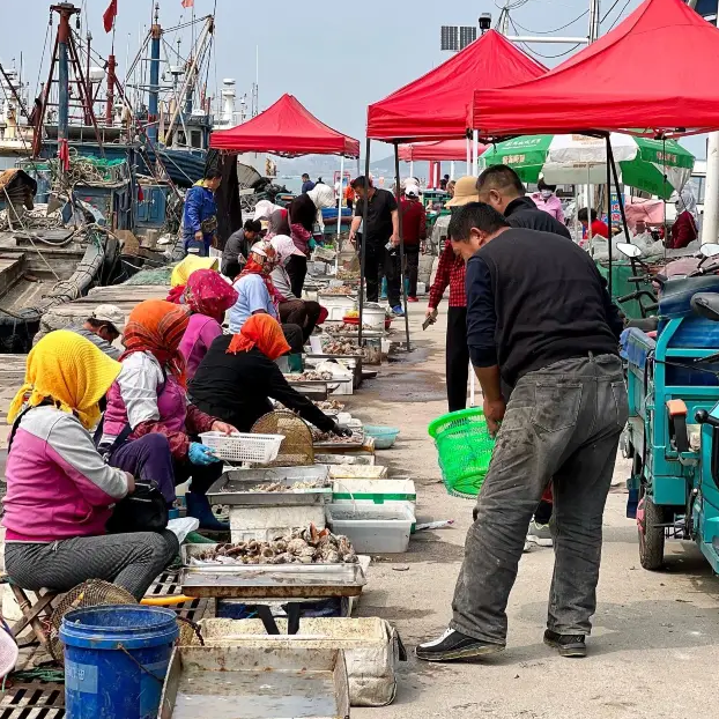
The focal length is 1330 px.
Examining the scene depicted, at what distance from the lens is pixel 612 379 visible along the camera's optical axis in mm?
5530

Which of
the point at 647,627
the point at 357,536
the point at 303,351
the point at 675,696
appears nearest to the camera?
the point at 675,696

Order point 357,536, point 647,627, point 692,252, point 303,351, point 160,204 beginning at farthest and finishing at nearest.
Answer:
point 160,204 → point 303,351 → point 692,252 → point 357,536 → point 647,627

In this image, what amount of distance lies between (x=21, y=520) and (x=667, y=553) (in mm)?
3770

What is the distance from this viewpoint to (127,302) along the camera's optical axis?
63.4ft

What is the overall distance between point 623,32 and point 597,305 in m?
5.51

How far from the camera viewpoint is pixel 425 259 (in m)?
28.2

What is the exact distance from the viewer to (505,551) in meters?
5.44

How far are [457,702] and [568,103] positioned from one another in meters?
5.81

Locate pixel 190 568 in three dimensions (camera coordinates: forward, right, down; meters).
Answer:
(5.63, -0.72, 0.88)

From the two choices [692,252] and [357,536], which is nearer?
[357,536]

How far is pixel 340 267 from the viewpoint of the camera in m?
25.5

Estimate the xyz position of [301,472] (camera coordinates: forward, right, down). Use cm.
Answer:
(768, -34, 65)

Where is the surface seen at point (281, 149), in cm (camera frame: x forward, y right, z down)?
(2064, -121, -325)

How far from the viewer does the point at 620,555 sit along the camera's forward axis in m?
7.35

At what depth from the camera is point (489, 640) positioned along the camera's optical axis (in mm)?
5449

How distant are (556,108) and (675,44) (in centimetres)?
116

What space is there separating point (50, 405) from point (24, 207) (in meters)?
25.3

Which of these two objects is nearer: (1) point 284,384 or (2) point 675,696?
(2) point 675,696

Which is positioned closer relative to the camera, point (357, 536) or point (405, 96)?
point (357, 536)

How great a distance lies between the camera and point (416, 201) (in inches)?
904

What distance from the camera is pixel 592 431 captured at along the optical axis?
5491 millimetres

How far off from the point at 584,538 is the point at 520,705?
899 millimetres
